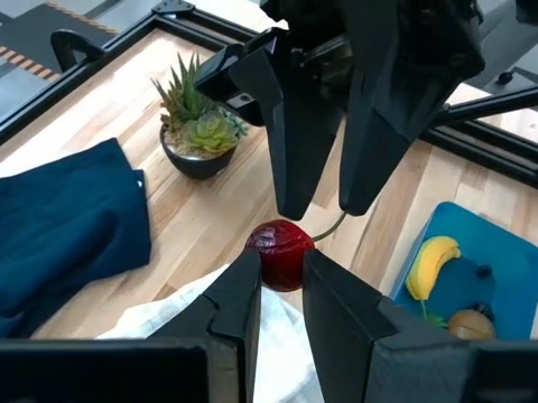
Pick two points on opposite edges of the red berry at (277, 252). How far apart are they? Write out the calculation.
Real span ≈ 2.2 cm
Endpoints: (266, 285), (288, 220)
Span in pixels = √((288 - 266)² + (285 - 220)²) = 69 px
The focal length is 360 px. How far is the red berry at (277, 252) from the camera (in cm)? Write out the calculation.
Depth = focal length · real span / span in pixels = 360 · 2.2 / 69 = 11.5 cm
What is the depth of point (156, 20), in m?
0.68
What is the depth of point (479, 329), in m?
0.37
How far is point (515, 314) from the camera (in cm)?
38.8
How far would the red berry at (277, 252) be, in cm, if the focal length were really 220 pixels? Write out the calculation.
Depth = focal length · real span / span in pixels = 220 · 2.2 / 69 = 7.0 cm
